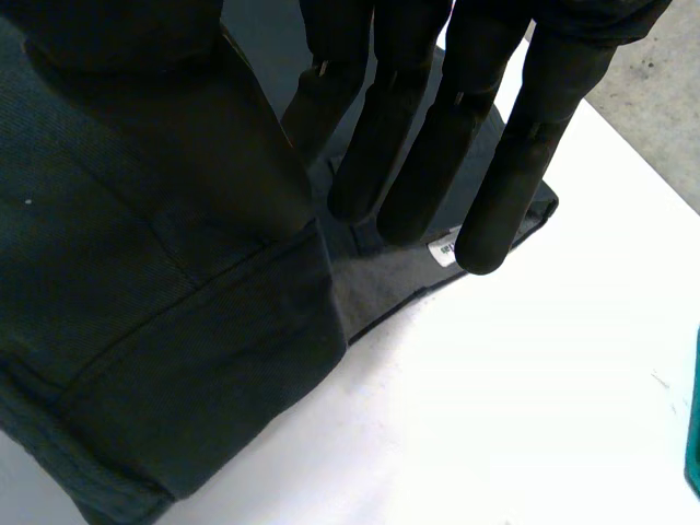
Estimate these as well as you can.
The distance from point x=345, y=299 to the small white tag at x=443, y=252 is 3.2 in.
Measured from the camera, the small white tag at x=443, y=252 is 10.3 in away.
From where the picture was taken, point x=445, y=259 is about 10.2 in away.
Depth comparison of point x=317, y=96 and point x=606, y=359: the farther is point x=606, y=359.
